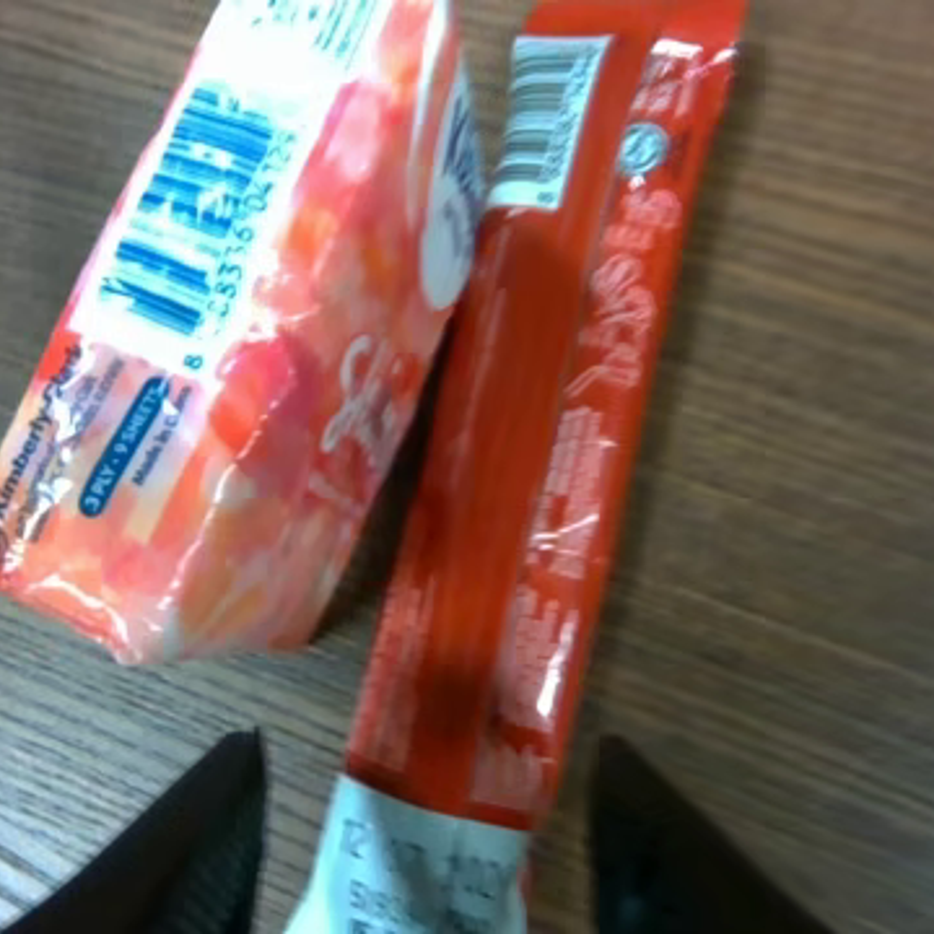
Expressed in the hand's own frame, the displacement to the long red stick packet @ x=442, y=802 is 0.2 cm to the right, 1.3 cm down and 0.8 cm forward.
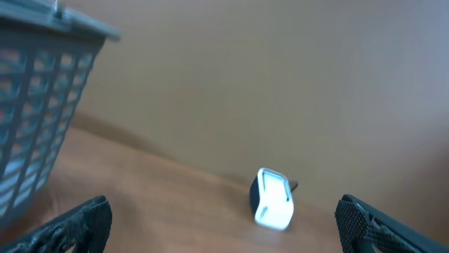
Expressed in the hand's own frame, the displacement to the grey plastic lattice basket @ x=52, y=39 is 14.2 cm to the left, 5.6 cm up and 12.7 cm forward.
